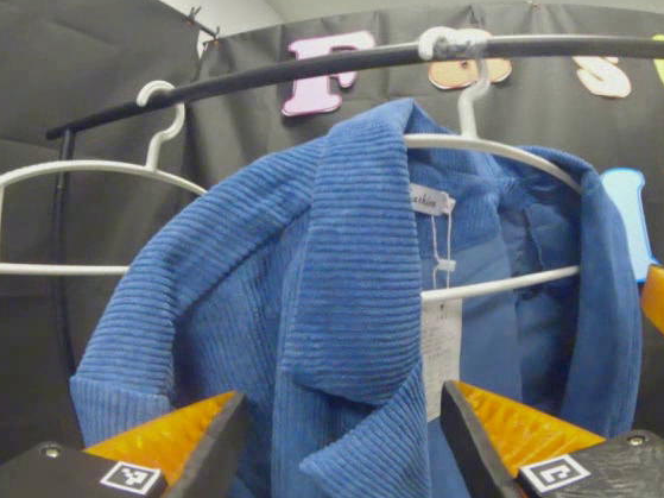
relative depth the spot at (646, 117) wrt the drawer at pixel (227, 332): not in this picture
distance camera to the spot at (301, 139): 105.4 centimeters
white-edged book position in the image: white-edged book not found
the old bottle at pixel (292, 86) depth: not visible
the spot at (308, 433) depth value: 14.2 centimeters
